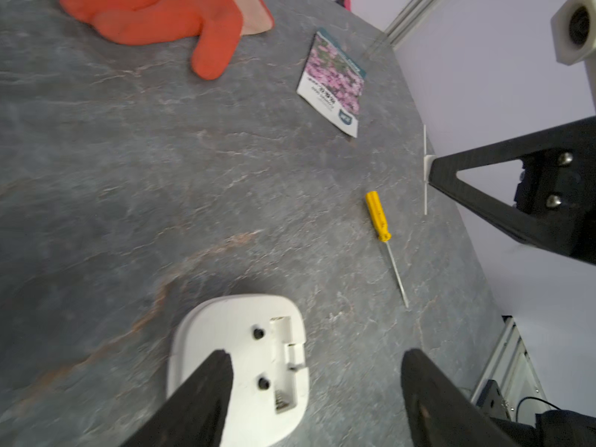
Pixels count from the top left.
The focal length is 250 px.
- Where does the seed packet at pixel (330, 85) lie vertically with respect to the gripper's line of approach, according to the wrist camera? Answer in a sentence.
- In end-effector coordinates, the vertical delta from the gripper's pointing axis to the seed packet at pixel (330, 85) is 8.7 centimeters up.
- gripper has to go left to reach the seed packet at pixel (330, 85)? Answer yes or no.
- No.
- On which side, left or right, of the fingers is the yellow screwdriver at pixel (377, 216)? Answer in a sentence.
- Relative to my fingers, the yellow screwdriver at pixel (377, 216) is on my right.
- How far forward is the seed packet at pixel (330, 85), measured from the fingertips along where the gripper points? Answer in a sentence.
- The forward distance from the fingertips along the tool axis to the seed packet at pixel (330, 85) is 37.2 centimeters.
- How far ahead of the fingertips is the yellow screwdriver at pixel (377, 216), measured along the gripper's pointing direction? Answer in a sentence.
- Measured along the approach axis, the fingertips are short of the yellow screwdriver at pixel (377, 216) by 25.1 centimeters.
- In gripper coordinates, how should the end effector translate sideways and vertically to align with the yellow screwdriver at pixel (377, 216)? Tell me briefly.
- It's 9.0 centimeters right and 6.5 centimeters down.
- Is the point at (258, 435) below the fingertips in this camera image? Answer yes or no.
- Yes.
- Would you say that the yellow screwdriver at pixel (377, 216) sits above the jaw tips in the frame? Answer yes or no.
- Yes.
